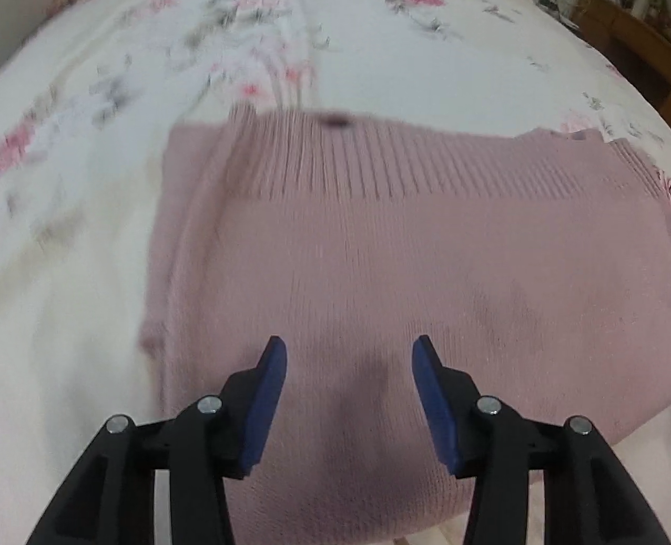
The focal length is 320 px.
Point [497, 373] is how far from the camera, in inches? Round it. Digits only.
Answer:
6
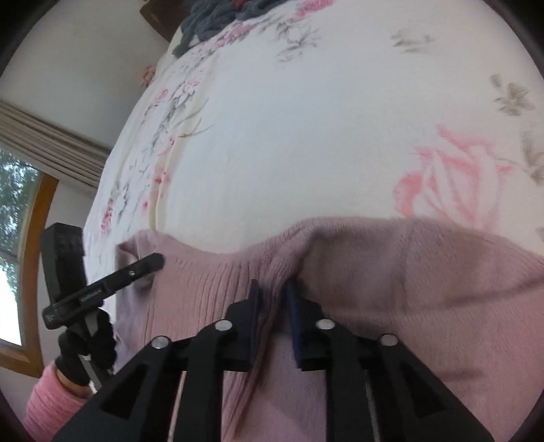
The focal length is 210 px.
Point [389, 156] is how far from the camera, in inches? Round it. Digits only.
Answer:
4
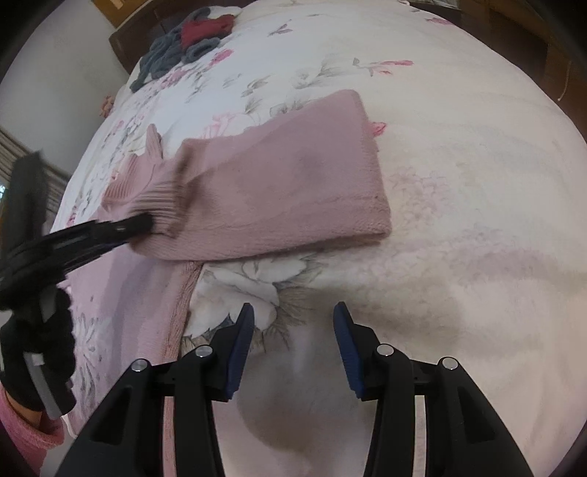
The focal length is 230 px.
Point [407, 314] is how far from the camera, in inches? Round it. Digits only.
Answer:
4
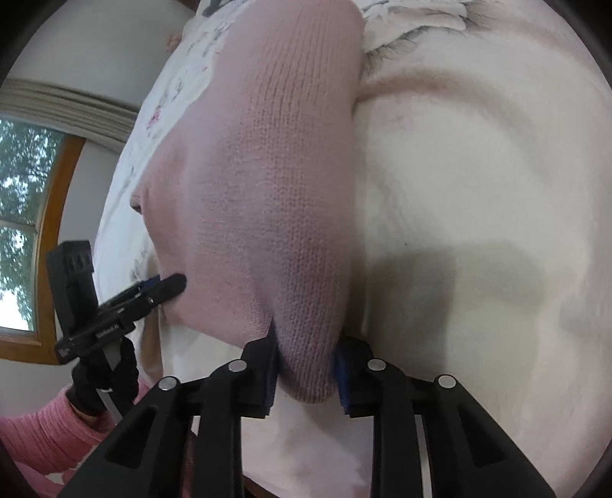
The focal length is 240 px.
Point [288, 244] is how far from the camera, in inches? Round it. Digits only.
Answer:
4
